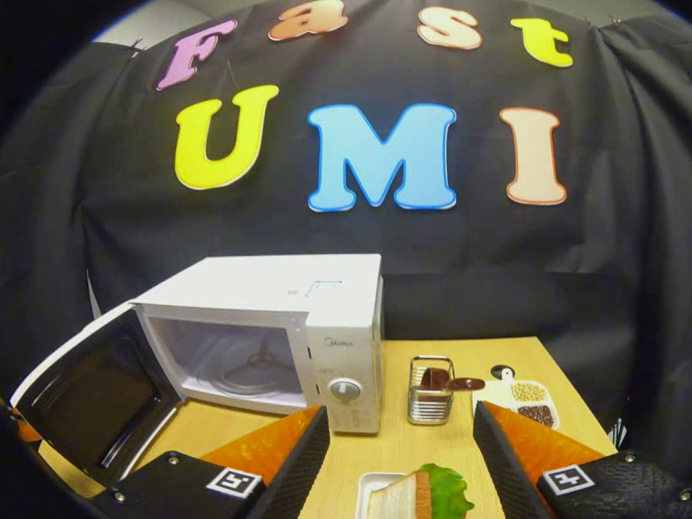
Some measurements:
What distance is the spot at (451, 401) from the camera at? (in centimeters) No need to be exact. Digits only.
40
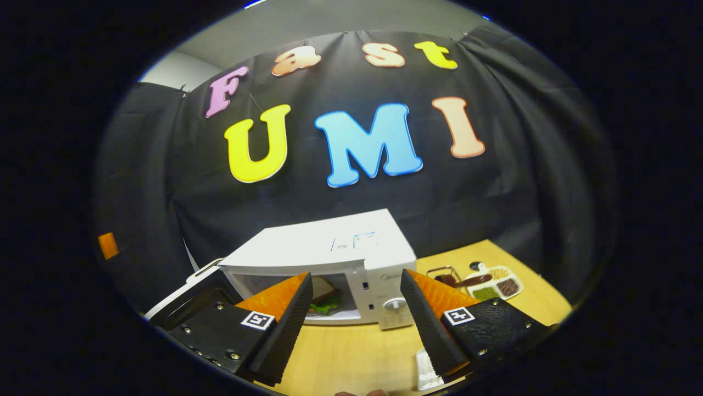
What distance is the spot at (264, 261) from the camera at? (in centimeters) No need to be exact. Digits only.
30
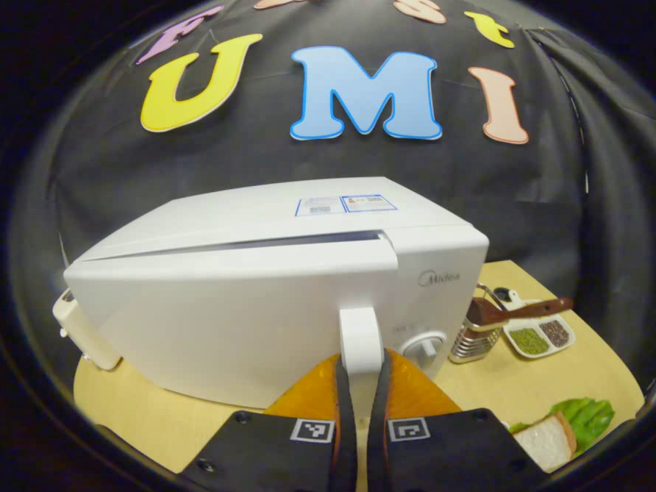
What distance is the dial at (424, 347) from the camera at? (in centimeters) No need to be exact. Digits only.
17
